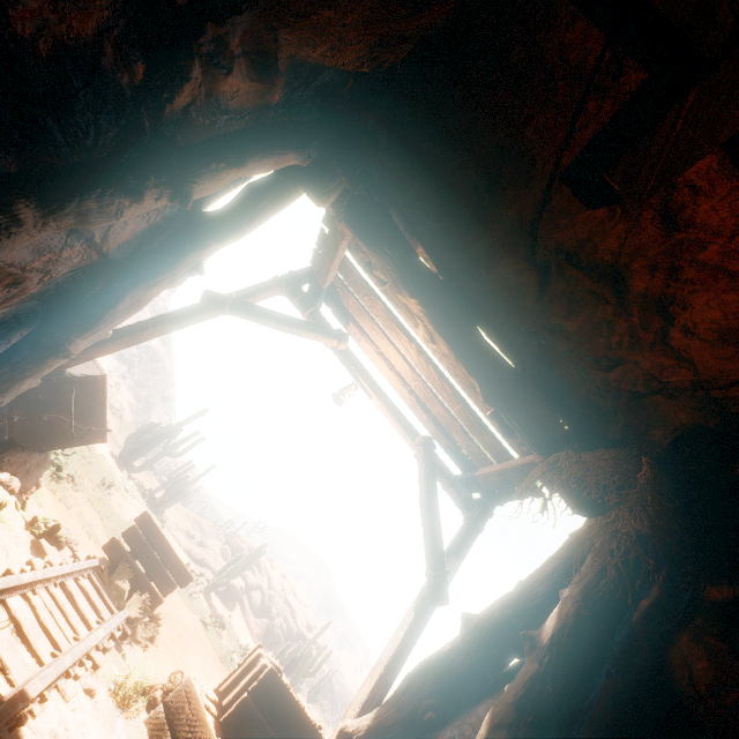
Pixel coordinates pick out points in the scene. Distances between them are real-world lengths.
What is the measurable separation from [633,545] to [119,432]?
36.9 m

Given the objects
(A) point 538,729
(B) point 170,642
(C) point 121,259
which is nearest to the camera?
(A) point 538,729

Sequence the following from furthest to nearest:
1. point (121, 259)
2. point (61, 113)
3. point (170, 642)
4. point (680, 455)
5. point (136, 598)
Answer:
1. point (170, 642)
2. point (136, 598)
3. point (121, 259)
4. point (680, 455)
5. point (61, 113)

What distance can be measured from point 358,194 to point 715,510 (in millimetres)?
3954

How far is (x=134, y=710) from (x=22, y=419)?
3402 millimetres

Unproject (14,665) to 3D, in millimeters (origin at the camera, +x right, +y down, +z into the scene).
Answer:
(-2293, 1913, 2387)

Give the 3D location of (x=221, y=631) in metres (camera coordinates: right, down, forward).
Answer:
(-6.41, 11.30, 15.97)

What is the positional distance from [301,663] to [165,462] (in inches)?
1706

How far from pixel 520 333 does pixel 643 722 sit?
8.83 feet

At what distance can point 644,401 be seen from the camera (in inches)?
113

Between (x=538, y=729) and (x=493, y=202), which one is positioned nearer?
(x=538, y=729)

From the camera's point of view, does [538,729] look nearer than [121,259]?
Yes

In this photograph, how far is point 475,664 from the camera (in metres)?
3.17

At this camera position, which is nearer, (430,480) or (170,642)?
(430,480)

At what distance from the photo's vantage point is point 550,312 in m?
3.08

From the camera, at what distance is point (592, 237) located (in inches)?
102

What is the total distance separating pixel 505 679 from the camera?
10.3 feet

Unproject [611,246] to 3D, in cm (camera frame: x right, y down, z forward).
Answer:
(166, -84, 253)

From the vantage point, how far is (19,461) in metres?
4.60

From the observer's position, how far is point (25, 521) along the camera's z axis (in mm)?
3996

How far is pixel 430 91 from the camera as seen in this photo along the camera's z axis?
2.84m

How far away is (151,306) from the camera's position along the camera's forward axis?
2196 inches

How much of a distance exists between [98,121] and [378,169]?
2147 millimetres
